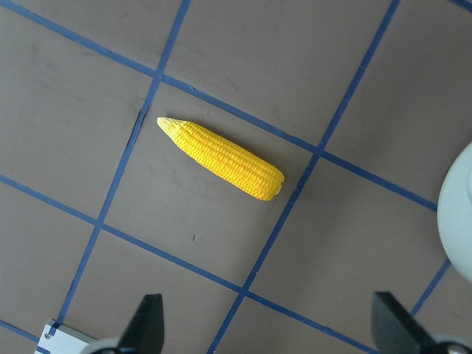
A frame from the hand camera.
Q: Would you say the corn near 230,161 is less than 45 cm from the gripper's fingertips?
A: yep
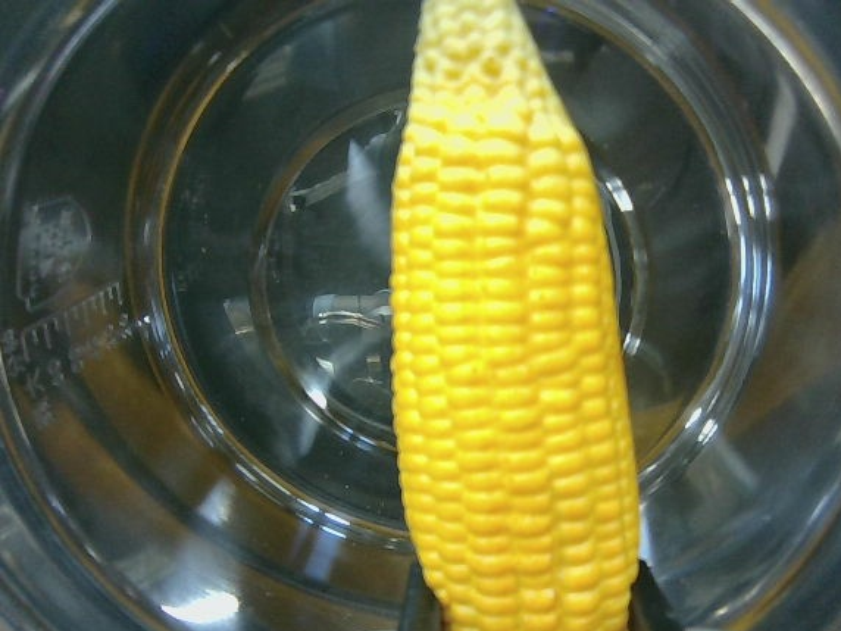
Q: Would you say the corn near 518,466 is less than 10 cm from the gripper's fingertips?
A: yep
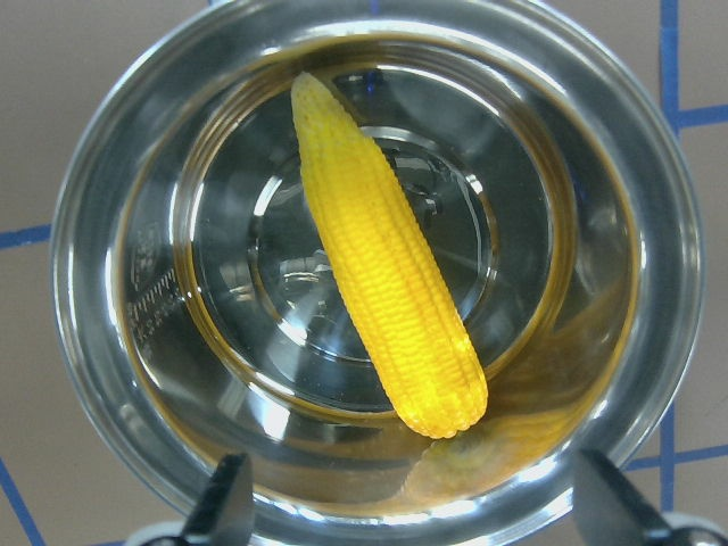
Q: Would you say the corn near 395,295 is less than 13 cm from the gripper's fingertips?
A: yep
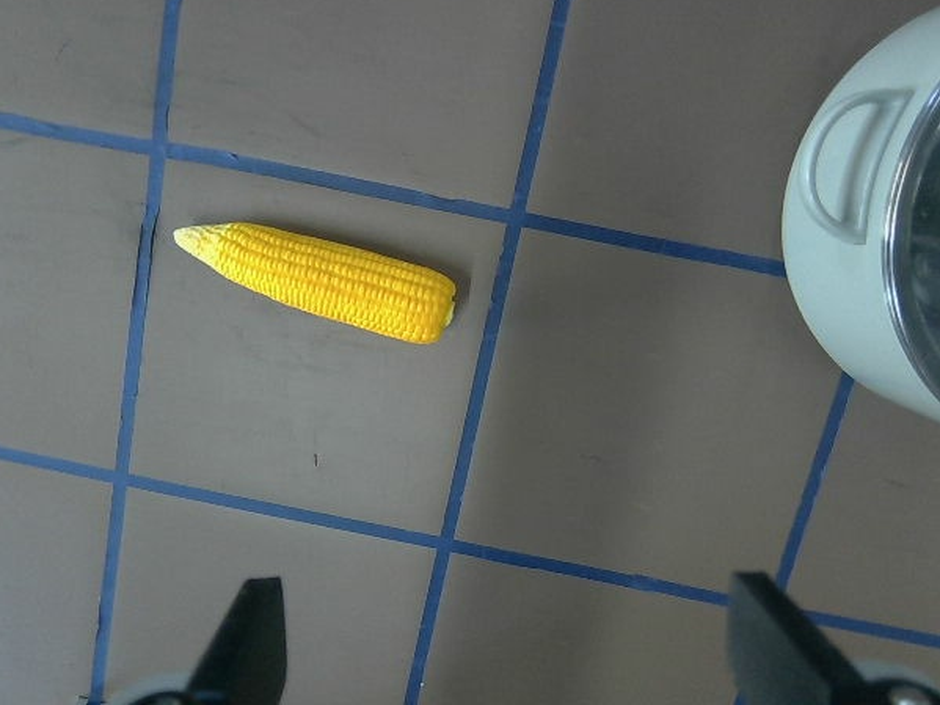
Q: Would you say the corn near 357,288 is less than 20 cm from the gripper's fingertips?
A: nope
